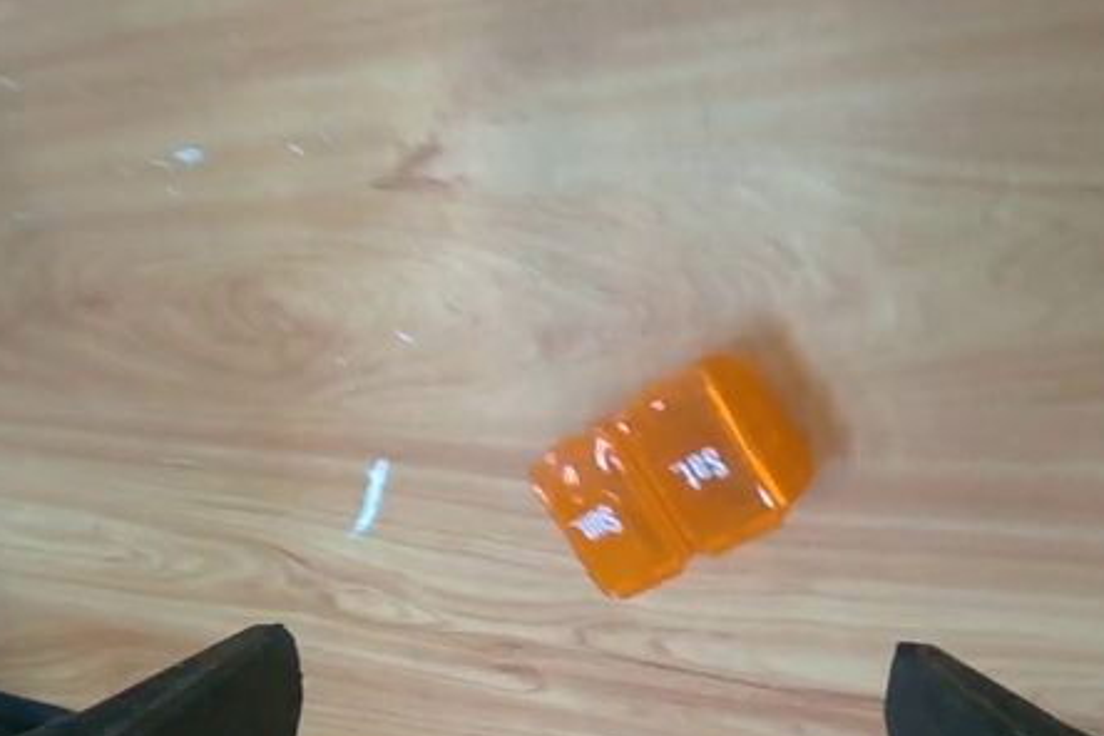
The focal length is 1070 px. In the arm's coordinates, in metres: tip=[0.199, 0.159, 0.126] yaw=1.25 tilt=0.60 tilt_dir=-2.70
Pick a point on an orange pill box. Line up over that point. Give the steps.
Orange pill box: at (675, 481)
Spot straight below the gripper: (821, 401)
Offset right in the image ~ -0.027 m
Offset up in the image ~ -0.015 m
Image right, in the arm's axes = (cos(yaw), sin(yaw)) = (cos(1.25), sin(1.25)) = (0.315, 0.949)
Image up, in the arm's axes = (-sin(yaw), cos(yaw)) = (-0.949, 0.315)
Move = offset right * image right + offset up * image up = -0.027 * (0.315, 0.949) + (-0.015) * (-0.949, 0.315) = (0.006, -0.030) m
Target = tip + move = (0.199, 0.159) + (0.006, -0.030) = (0.205, 0.129) m
Distance to move = sqrt(0.006**2 + (-0.030)**2) = 0.031 m
Lined up before the move (within 0.02 m)? 0.031 >= 0.02, so no
